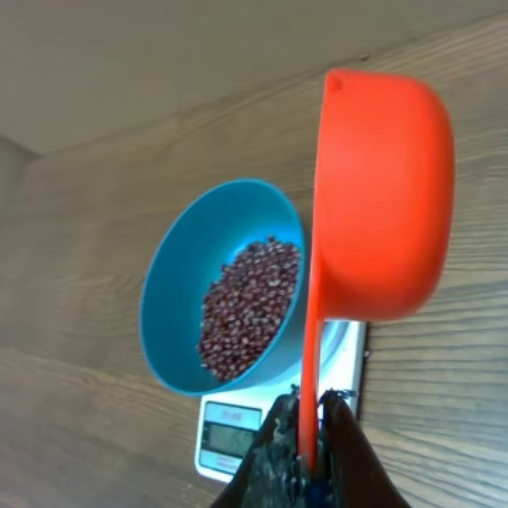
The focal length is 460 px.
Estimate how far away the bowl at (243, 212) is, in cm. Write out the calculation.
True size ≈ 16.8 cm
Opposite edges: (215, 392), (233, 181)
Size in pixels = sqrt((233 - 215)^2 + (392 - 181)^2) = 212 px
Depth = focal length * true size / size in pixels = 460 * 16.8 / 212 = 36.5 cm
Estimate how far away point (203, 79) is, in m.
0.597
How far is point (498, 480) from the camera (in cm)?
28.8
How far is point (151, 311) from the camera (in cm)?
38.7
